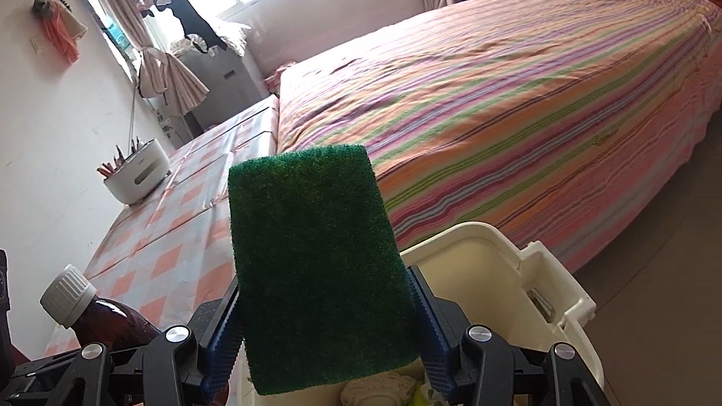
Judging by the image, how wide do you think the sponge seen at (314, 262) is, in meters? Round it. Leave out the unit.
0.06

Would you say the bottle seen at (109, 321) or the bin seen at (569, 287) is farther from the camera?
bin

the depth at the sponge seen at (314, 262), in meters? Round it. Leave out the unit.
0.10

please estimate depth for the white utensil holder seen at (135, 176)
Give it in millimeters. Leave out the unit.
754

